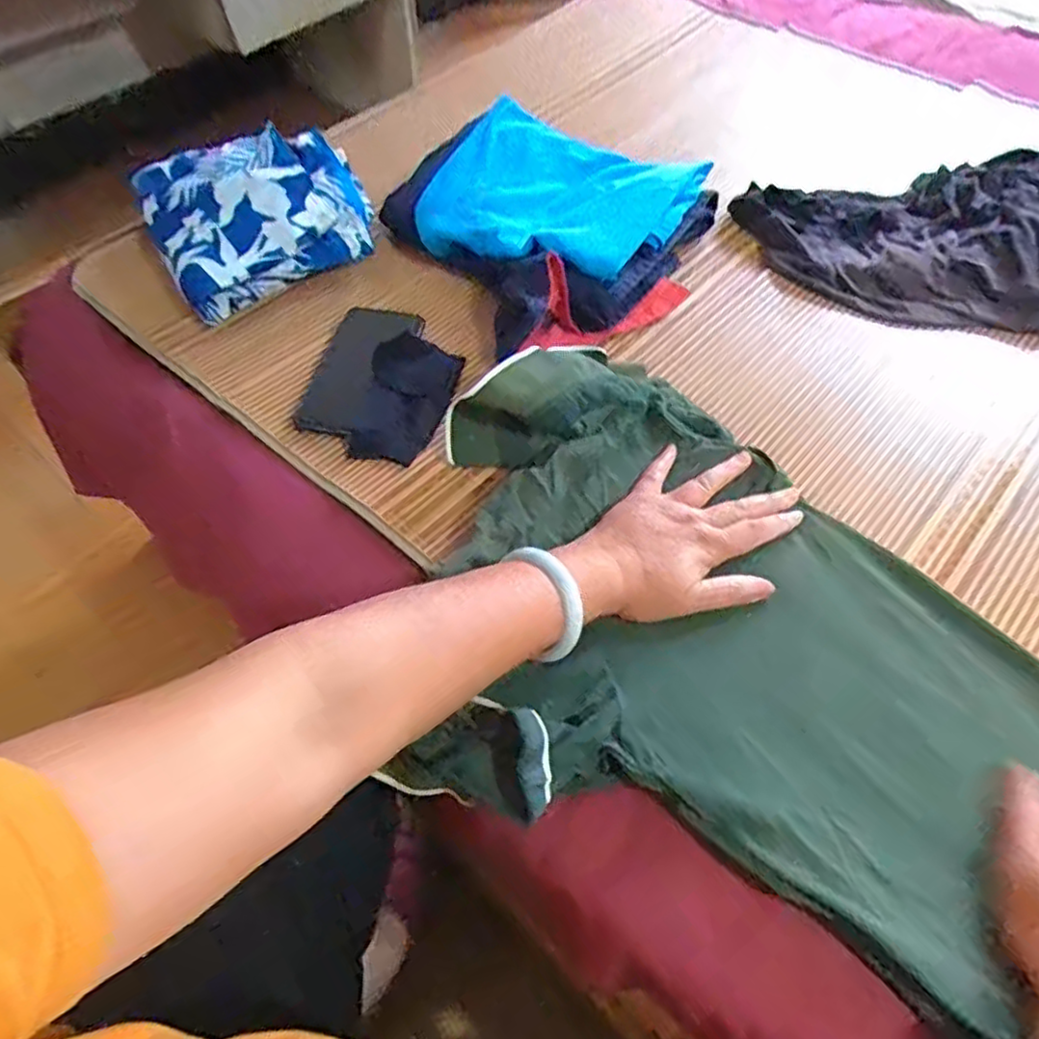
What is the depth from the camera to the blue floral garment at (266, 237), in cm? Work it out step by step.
Edge pixels: (160, 257), (351, 169)
True span across the view ≈ 22.0 cm
Apparent span = √((351 − 160)² + (257 − 169)²) = 210 px
Focal length ≈ 690 px
Distance from the camera = focal length × true span ÷ apparent span = 690 × 22.0 ÷ 210 = 72.3 cm
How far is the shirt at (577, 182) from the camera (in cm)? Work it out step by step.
Edge pixels: (437, 169), (666, 241)
True span across the view ≈ 25.1 cm
Apparent span = √((666 − 437)² + (241 − 169)²) = 240 px
Distance from the camera = focal length × true span ÷ apparent span = 690 × 25.1 ÷ 240 = 72.2 cm
